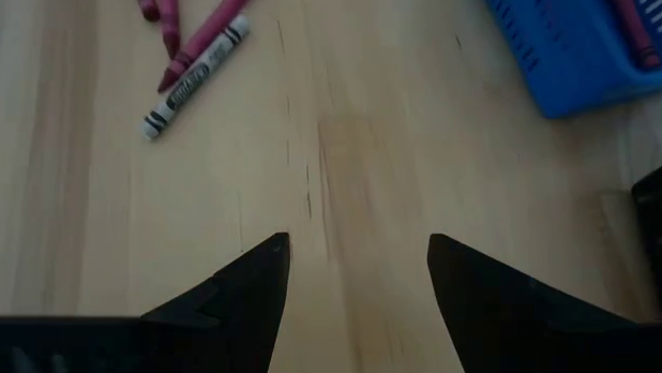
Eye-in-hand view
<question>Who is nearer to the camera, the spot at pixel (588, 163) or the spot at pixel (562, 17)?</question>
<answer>the spot at pixel (562, 17)</answer>
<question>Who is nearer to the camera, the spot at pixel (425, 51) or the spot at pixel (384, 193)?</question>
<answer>the spot at pixel (384, 193)</answer>
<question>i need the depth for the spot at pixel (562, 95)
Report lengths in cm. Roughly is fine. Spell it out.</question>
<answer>seventeen centimetres</answer>
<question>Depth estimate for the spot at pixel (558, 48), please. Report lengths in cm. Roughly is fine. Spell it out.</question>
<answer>sixteen centimetres</answer>
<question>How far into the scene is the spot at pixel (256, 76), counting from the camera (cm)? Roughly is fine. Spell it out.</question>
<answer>eighteen centimetres</answer>
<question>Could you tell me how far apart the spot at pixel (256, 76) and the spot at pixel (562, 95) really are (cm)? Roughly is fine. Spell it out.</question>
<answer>fifteen centimetres</answer>
